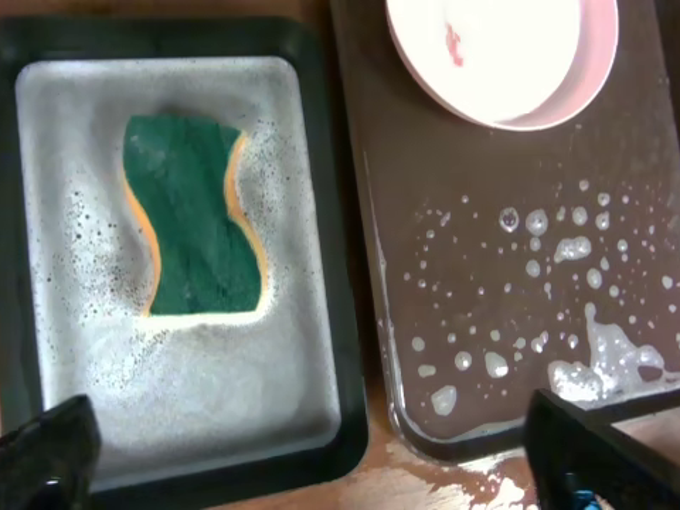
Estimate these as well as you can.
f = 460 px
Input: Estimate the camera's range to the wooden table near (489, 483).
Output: Its depth is about 325 millimeters.
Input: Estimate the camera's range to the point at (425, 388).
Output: Its depth is about 318 millimeters.
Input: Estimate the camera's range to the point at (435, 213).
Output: Its depth is about 331 millimeters.
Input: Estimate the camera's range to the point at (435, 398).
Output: Its depth is about 319 millimeters.
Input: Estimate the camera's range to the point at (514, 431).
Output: Its depth is about 332 millimeters.
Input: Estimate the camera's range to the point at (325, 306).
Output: Its depth is about 302 millimeters.
